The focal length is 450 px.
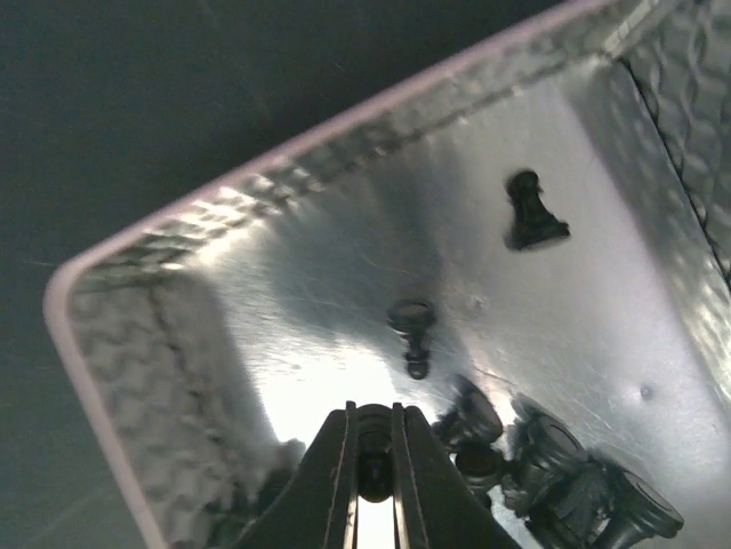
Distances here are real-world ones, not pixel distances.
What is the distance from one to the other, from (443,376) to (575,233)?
0.201ft

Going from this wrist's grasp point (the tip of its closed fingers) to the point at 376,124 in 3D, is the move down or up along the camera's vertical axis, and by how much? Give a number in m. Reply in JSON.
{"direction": "up", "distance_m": 0.071}

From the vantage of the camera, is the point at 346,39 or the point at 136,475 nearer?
the point at 136,475

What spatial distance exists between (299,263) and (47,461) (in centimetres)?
12.4

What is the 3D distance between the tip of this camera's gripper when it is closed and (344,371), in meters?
0.054

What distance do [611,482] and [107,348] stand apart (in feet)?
0.505

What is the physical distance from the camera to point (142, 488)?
0.111 meters

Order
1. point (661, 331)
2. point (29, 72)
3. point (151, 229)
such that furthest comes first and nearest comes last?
point (29, 72) → point (661, 331) → point (151, 229)

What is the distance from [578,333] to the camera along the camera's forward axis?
0.141 m

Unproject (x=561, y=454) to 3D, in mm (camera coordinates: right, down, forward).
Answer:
(58, 52, 128)

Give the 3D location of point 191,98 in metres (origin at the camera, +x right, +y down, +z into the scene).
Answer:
(-0.058, -0.061, 0.153)

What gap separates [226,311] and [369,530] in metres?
0.089

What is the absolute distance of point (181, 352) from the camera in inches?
6.08

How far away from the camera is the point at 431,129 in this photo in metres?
0.140

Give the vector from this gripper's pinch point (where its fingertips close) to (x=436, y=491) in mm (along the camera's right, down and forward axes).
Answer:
(8, -4, -35)

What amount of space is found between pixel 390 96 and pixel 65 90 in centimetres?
12.9

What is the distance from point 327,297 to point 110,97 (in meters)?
0.104

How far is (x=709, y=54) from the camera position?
0.340 ft

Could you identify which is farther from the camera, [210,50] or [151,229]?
[210,50]

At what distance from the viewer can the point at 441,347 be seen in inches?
5.73

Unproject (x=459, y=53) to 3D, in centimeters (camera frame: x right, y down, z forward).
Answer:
(3.2, -7.2, 14.3)

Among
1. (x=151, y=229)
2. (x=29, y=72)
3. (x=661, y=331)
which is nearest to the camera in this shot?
(x=151, y=229)

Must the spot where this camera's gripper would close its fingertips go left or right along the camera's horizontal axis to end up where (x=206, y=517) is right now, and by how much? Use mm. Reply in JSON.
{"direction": "left", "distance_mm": 48}

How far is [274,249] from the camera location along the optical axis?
0.490ft

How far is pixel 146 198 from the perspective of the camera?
0.513 feet

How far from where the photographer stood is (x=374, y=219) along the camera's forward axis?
14.5 cm

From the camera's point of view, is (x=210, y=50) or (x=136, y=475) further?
(x=210, y=50)
